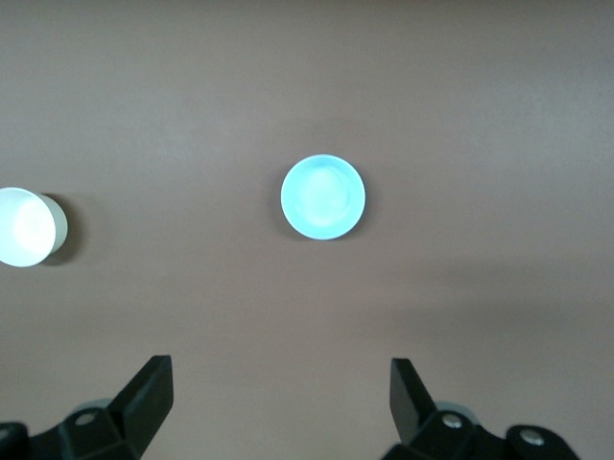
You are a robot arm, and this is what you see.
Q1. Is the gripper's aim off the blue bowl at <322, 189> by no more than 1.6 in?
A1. No

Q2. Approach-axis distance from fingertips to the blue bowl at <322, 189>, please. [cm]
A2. 41.5 cm

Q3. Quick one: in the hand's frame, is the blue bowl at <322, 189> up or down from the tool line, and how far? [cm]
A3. Up by 7.7 cm

